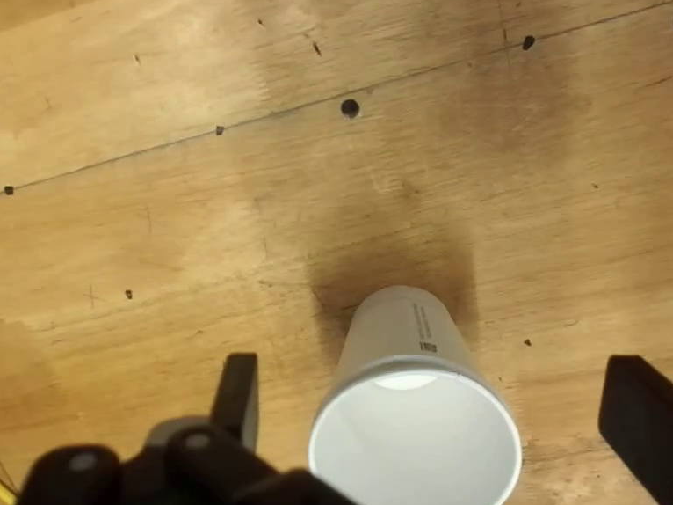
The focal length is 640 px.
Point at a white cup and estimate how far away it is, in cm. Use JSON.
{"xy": [416, 450], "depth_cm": 32.7}
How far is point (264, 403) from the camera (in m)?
0.406
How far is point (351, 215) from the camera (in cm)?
35.1
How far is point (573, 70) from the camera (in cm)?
31.2
